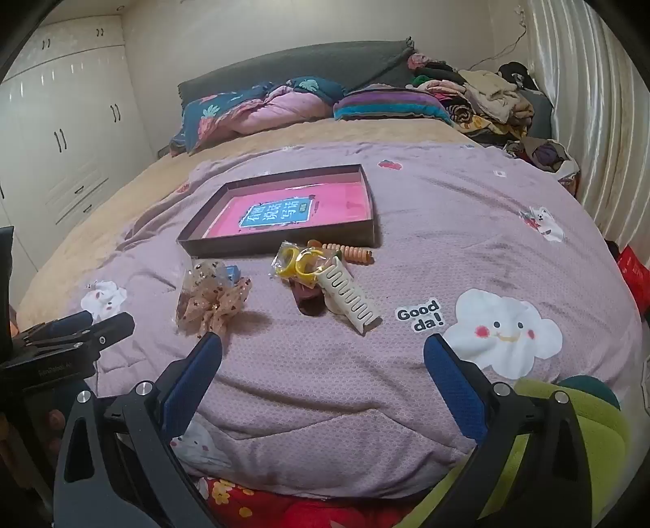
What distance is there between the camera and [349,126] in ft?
3.218

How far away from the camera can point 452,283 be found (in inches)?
9.99

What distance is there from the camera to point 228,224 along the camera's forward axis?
0.429 metres

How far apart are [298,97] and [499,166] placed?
1.149 meters

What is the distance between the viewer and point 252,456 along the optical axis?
0.175m

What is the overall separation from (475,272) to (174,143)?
1.805 metres

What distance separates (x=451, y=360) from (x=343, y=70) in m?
2.233

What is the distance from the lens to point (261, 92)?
118.2 cm

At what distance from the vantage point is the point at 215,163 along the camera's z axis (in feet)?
2.432

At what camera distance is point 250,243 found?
13.17 inches

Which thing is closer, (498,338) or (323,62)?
(498,338)

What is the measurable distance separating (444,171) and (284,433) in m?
0.559

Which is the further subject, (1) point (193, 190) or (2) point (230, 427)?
(1) point (193, 190)

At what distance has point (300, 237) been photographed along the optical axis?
0.323 meters

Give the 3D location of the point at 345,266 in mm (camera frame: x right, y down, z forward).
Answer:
(27, 0, 296)

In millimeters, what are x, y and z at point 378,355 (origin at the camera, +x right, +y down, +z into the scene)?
(49, 79, 210)

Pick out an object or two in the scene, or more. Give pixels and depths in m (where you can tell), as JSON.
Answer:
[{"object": "dark red clip", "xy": [308, 303], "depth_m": 0.272}, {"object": "beige spotted fabric bow", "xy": [213, 300], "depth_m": 0.259}, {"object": "orange coil tie", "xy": [349, 252]}, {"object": "dark shallow box", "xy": [243, 244], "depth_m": 0.336}]

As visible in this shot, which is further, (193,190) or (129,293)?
(193,190)
